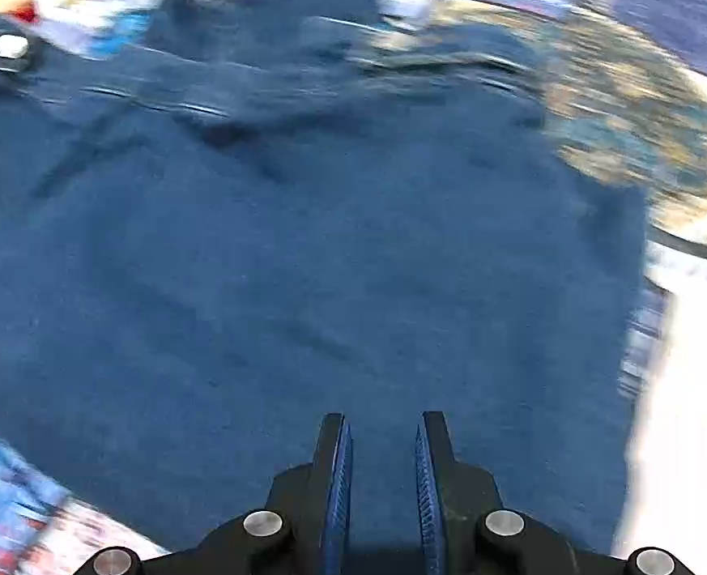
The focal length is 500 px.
Input: Please tell me the depth of the spot at pixel (219, 368) as seen from the camera. Round it.
Output: It's roughly 18 cm from the lens.
Input: Please tell me the depth of the spot at pixel (95, 334) as seen from the camera. Round it.
Output: It's roughly 18 cm from the lens.
Input: Please tell me the depth of the spot at pixel (443, 451) as seen from the camera. Round it.
Output: It's roughly 10 cm from the lens.
Input: Please tell me the depth of the spot at pixel (571, 450) as seen from the camera. Round it.
Output: It's roughly 15 cm from the lens.
Input: Please tell me the depth of the spot at pixel (291, 329) as seen from the camera. Round it.
Output: It's roughly 18 cm from the lens.
Input: Please tell me the depth of the spot at pixel (219, 121) as seen from the camera. Round it.
Output: It's roughly 24 cm from the lens.
